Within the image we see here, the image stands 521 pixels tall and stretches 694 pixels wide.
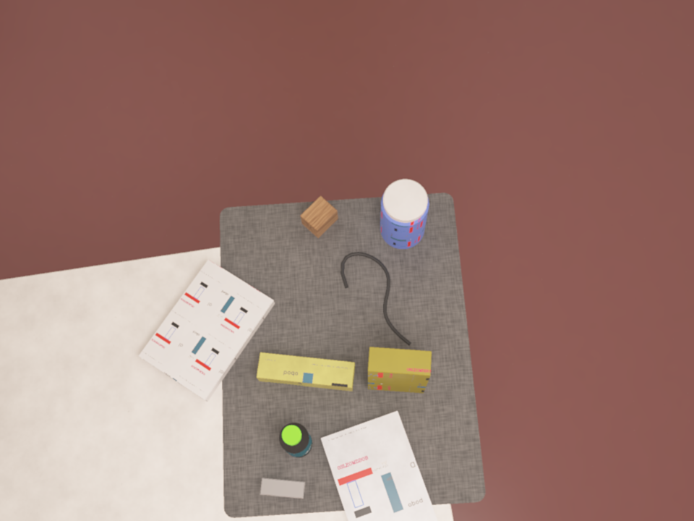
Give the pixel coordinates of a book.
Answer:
(207, 330)

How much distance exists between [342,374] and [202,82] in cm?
152.2

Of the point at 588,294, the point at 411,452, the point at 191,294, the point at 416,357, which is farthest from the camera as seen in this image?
the point at 588,294

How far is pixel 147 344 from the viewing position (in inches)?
57.55

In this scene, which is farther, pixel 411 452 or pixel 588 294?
pixel 588 294

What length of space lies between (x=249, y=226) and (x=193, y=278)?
14.2 centimetres

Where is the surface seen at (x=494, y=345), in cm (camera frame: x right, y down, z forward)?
(42.5, 24.4, 235.2)

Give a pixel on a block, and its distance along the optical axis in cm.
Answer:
(319,216), 150.5 cm

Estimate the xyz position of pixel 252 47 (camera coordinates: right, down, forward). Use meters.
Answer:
(-0.309, -0.698, 2.682)

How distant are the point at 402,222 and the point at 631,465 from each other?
49.14 inches

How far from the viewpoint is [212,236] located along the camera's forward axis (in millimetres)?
2479

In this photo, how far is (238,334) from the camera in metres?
1.463

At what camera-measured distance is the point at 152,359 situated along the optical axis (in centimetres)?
145.3

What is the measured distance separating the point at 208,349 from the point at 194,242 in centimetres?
106.3

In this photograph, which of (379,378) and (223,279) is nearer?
(379,378)

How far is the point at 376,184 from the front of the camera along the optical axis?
8.260ft

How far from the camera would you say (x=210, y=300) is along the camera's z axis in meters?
1.484

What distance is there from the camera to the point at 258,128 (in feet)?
8.494

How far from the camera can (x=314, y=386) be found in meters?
1.447
